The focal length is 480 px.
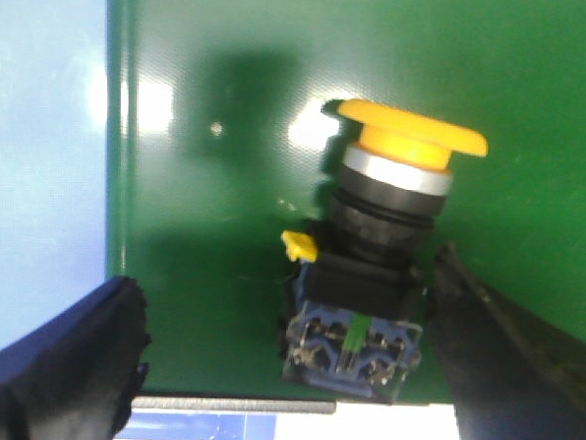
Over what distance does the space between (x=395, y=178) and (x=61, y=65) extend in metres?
0.150

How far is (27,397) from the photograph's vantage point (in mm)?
70

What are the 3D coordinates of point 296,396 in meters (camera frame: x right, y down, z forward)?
(0.001, 0.058, 0.163)

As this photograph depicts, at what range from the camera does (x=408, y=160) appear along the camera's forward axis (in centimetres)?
11.7

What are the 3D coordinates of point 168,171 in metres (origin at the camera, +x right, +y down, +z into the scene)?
(-0.037, -0.014, 0.143)

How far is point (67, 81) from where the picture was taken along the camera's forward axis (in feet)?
0.636

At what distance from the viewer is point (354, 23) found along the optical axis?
0.447 ft

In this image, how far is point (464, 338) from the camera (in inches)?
3.89

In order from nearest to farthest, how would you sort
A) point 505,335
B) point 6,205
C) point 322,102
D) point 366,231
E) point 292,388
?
point 505,335, point 366,231, point 322,102, point 292,388, point 6,205

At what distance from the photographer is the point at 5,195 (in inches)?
8.02

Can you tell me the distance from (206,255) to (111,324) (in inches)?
2.18

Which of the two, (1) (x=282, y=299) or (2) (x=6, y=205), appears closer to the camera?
(1) (x=282, y=299)

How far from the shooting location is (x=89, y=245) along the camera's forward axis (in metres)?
0.211

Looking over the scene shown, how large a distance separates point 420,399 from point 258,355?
5.7 cm

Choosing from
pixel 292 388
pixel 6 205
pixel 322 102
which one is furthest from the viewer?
pixel 6 205

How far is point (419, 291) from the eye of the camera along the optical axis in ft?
0.408

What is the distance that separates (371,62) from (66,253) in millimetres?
154

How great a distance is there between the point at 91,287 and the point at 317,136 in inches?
5.19

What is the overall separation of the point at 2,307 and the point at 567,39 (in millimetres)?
239

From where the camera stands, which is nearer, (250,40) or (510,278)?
(250,40)

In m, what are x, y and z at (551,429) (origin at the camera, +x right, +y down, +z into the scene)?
(0.036, 0.029, 0.070)

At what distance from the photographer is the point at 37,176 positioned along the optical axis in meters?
0.203

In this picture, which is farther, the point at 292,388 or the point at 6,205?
the point at 6,205
